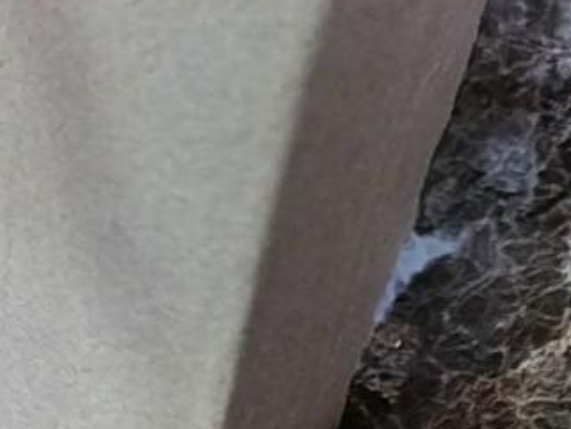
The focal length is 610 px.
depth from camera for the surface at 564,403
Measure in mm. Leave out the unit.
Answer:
86
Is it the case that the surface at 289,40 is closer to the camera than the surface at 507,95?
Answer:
Yes.
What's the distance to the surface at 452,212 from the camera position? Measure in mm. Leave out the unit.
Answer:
88
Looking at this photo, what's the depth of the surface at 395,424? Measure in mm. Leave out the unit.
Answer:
97
